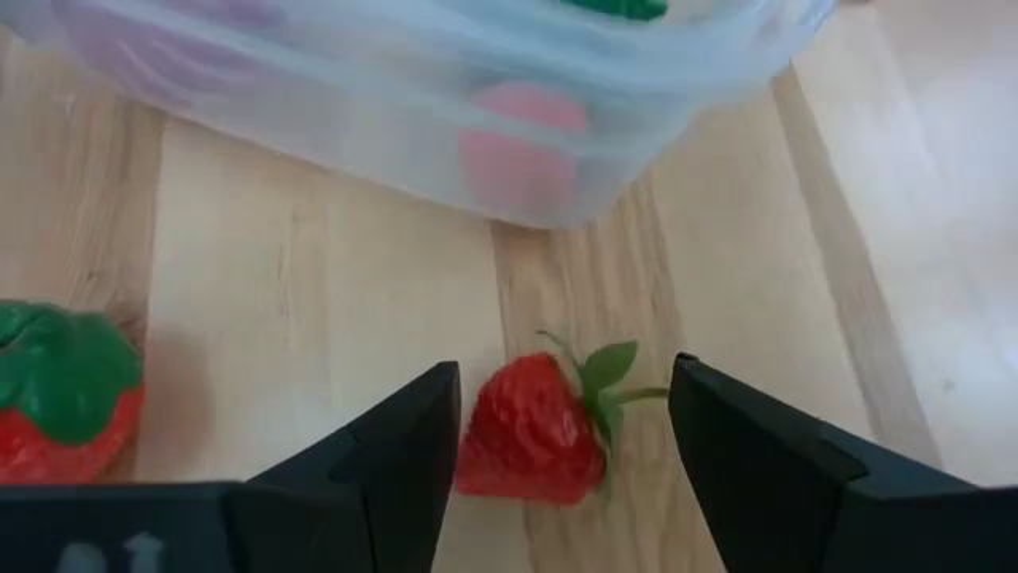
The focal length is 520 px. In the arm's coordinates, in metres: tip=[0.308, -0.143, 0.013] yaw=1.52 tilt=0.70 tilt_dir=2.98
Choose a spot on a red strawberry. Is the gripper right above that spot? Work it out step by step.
Red strawberry: pixel (533, 451)
Where the gripper would land: (558, 385)
Error right in the picture ~ -0.005 m
Error up in the picture ~ -0.014 m
Picture right, in the arm's axes = (cos(yaw), sin(yaw)) = (cos(1.52), sin(1.52)) = (0.051, 0.999)
Picture up, in the arm's axes = (-sin(yaw), cos(yaw)) = (-0.999, 0.051)
Move = error right * picture right + error up * picture up = -0.005 * (0.051, 0.999) + (-0.014) * (-0.999, 0.051) = (0.014, -0.006) m
Target = tip + move = (0.308, -0.143) + (0.014, -0.006) = (0.322, -0.149) m
Distance to move = sqrt(0.014**2 + (-0.006)**2) = 0.015 m
Lined up (within 0.02 m)? 0.015 < 0.02, so yes
